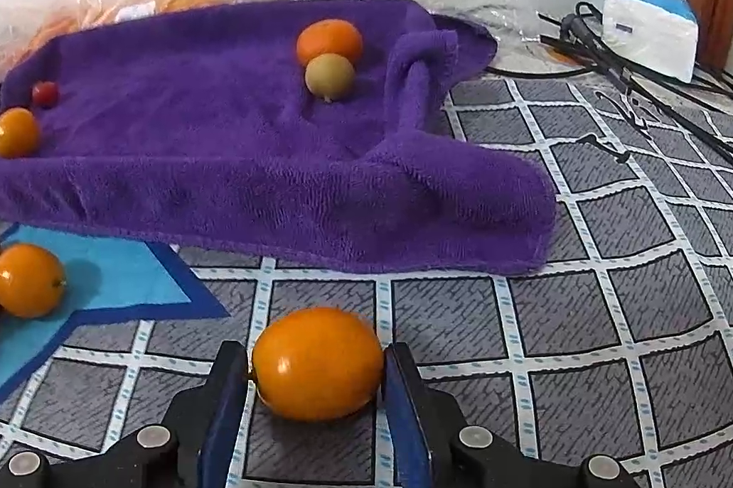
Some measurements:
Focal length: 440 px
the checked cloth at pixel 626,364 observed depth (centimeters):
11.3
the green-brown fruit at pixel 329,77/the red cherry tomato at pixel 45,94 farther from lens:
red cherry tomato
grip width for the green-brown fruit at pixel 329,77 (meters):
0.027
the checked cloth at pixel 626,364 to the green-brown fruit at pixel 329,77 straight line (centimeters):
19.3
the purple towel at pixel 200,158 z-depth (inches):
6.0
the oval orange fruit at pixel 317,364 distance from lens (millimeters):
103
